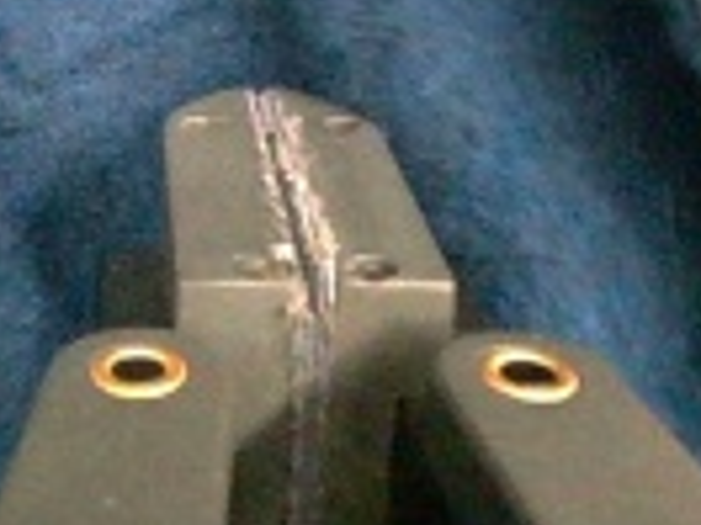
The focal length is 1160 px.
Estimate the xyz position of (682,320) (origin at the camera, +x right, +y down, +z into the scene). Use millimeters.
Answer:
(35, 6, 133)

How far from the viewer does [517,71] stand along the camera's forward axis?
12.7 centimetres

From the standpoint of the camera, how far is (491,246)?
0.386ft

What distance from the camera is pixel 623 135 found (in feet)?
0.427

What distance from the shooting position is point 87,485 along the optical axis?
0.064 m

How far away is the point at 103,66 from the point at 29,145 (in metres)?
0.011

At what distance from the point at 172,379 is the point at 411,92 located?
5.1 centimetres

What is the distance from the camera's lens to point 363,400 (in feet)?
0.275

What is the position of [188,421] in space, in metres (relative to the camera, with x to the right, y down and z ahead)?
(-0.010, 0.009, 0.070)

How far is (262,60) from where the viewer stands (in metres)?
0.111

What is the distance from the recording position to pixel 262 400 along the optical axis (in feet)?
0.273

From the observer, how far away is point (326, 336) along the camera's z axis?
0.082 meters

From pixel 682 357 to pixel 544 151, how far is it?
2.7 centimetres

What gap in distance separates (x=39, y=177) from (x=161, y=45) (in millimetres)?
17

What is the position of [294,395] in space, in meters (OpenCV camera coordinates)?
(-0.004, 0.009, 0.083)

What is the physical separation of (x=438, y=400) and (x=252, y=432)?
16 mm

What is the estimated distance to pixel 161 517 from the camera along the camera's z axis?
0.203ft

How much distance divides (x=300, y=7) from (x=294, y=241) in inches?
1.20
